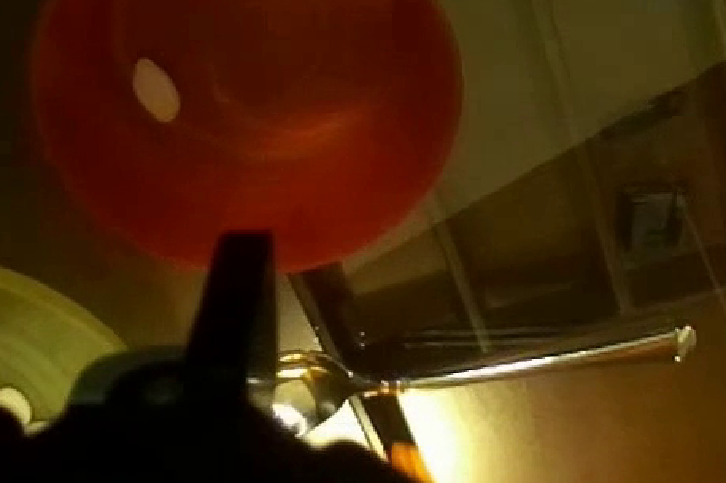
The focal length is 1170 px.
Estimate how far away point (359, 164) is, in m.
0.365
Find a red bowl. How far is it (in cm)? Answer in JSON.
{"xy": [293, 27], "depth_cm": 36.4}
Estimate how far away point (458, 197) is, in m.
0.494
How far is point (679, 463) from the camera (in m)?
0.567
